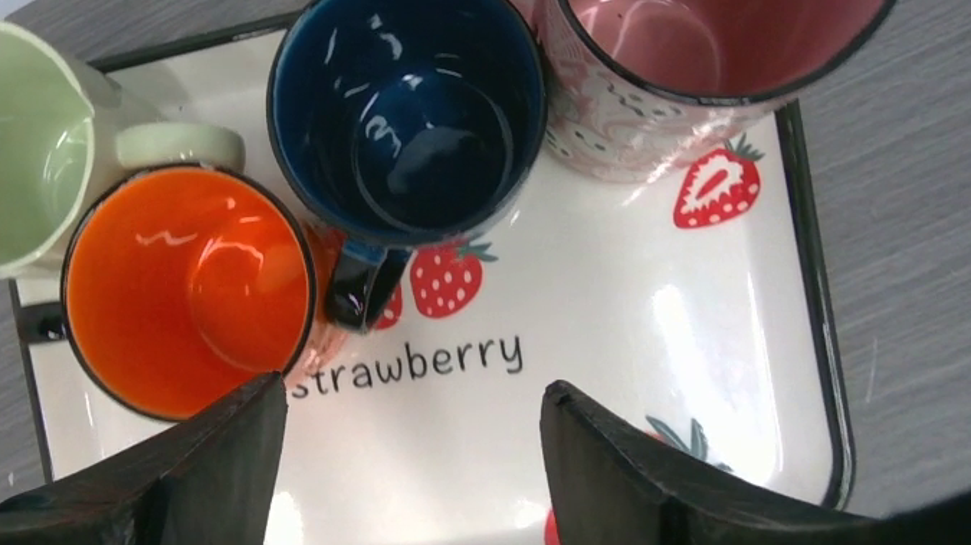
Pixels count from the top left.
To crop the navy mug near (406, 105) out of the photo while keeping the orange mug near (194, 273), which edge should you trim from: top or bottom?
Top
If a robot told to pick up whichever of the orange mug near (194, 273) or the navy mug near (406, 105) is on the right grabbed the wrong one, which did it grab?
The orange mug
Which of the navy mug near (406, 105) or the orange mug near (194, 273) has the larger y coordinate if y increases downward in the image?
The orange mug
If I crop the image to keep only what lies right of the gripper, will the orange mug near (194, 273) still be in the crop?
No
